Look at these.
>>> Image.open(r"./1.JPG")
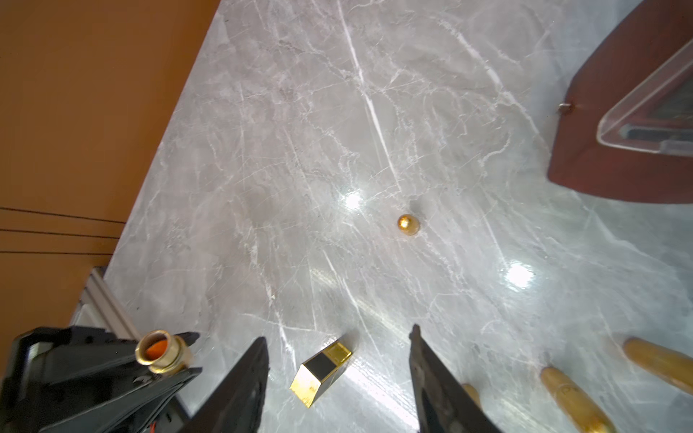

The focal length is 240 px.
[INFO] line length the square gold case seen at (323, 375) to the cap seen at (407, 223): 5.7 inches
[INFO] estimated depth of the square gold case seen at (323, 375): 8.3 inches
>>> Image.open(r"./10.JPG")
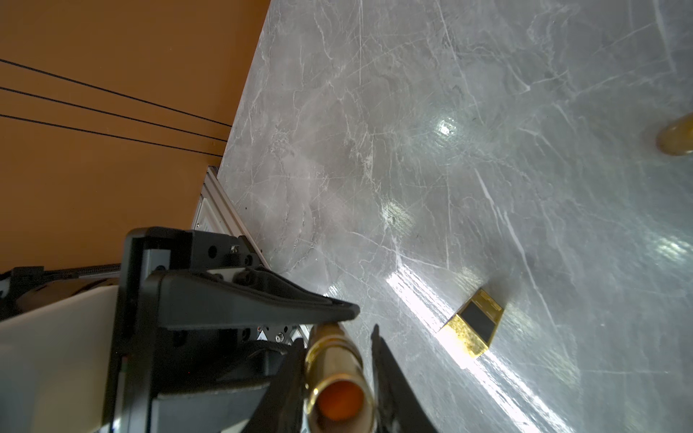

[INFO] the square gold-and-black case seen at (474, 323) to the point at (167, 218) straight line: 25.4 inches
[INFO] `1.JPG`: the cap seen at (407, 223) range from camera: 9.0 inches
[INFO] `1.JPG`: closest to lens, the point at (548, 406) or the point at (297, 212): The point at (548, 406)
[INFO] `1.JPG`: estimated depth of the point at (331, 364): 9.0 inches
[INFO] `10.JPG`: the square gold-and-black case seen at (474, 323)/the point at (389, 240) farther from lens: The point at (389, 240)
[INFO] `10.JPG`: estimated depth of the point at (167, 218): 22.5 inches
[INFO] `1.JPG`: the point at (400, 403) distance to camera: 9.4 inches
